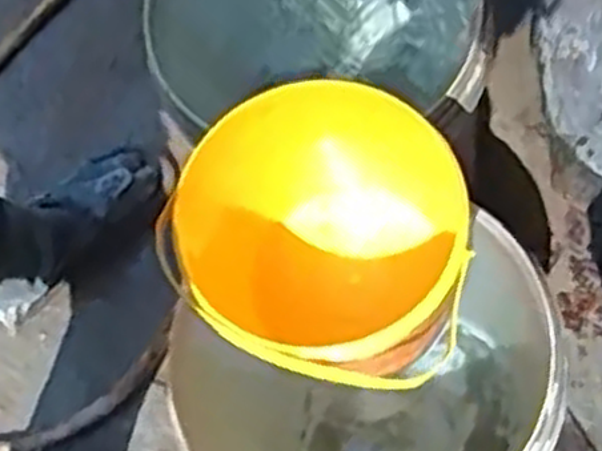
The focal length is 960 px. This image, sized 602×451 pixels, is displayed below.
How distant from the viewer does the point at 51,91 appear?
4.216 feet

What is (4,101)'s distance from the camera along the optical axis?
4.271 feet

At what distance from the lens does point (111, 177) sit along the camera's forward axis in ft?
3.998

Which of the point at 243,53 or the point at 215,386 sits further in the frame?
the point at 215,386

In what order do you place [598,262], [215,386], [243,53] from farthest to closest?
[598,262], [215,386], [243,53]

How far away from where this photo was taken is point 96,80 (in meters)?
1.287

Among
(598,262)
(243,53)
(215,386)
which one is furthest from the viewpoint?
(598,262)

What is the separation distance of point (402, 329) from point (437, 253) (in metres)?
0.183

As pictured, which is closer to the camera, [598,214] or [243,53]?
[243,53]

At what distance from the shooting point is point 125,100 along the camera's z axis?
1.275 m

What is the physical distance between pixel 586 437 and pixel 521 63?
0.500 meters

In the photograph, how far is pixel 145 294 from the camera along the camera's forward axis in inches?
45.86

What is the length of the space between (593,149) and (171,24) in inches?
17.20

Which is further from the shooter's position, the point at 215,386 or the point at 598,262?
the point at 598,262

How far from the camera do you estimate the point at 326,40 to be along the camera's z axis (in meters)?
0.883

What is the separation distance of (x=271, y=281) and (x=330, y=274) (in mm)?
48

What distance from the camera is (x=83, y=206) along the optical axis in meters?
1.192

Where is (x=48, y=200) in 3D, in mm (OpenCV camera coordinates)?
(-288, -28, 1201)

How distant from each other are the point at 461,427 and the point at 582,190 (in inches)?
13.00

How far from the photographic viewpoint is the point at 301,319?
777mm

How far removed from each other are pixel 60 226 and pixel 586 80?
0.646 meters

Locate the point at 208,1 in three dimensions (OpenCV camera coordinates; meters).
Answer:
(-0.082, -0.210, 0.944)

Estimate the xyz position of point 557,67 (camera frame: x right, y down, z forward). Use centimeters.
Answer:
(25.4, -15.8, 92.9)
